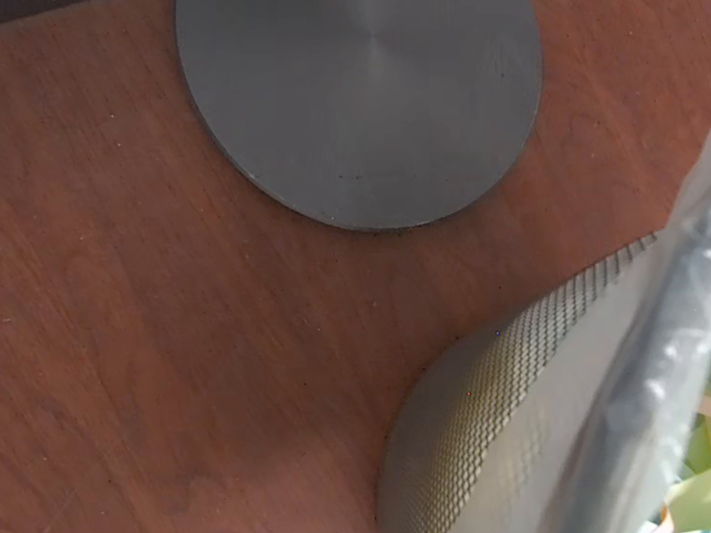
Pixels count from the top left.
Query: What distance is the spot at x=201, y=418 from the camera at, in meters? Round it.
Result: 0.31
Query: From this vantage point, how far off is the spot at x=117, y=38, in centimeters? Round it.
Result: 34
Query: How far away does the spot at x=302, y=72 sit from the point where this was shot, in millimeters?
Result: 335
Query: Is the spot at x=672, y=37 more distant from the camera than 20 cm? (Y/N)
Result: Y.
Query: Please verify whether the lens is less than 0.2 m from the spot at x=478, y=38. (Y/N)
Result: N.
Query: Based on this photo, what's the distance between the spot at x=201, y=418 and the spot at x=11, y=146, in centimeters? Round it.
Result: 14
